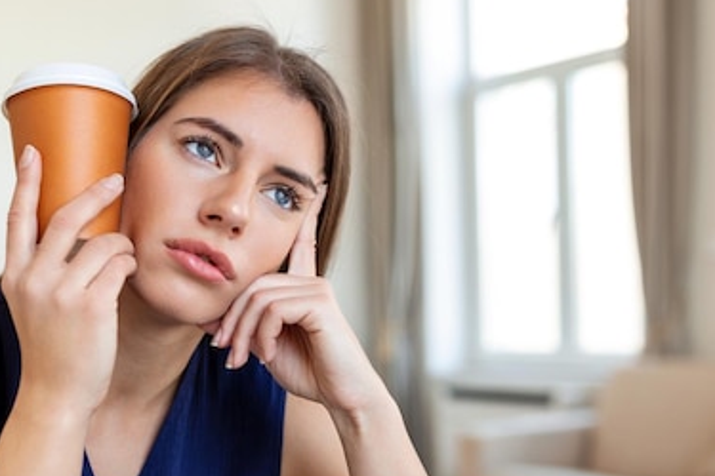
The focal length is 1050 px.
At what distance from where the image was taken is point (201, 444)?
44.4 inches

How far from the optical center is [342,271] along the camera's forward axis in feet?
19.4

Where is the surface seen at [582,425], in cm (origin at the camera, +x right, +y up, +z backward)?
(91, -77, -433)

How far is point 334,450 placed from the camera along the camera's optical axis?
1.18 metres

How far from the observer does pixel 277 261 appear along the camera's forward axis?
1.08 metres

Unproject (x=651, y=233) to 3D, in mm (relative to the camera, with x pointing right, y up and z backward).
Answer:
(1234, 17, -4555)

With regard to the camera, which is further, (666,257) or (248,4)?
(248,4)

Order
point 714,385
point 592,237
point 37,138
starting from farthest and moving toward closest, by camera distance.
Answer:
1. point 592,237
2. point 714,385
3. point 37,138

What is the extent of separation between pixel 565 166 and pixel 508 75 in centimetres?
65

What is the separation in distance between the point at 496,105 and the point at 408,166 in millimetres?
566

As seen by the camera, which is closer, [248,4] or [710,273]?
[710,273]

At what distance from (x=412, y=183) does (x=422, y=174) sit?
0.08 metres

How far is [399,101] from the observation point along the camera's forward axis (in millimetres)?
5870

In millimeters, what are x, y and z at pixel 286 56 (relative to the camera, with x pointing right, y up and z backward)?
(-76, 195, -1129)

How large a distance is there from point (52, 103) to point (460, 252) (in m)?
5.25

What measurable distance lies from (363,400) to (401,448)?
0.06 meters

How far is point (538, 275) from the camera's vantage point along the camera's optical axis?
5.51 meters

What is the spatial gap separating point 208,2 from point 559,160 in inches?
78.4

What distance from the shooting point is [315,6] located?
6.01 meters

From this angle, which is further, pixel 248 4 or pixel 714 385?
pixel 248 4

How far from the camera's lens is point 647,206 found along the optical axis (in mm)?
4583

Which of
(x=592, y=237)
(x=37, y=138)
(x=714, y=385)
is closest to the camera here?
(x=37, y=138)

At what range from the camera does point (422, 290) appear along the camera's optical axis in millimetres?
5756
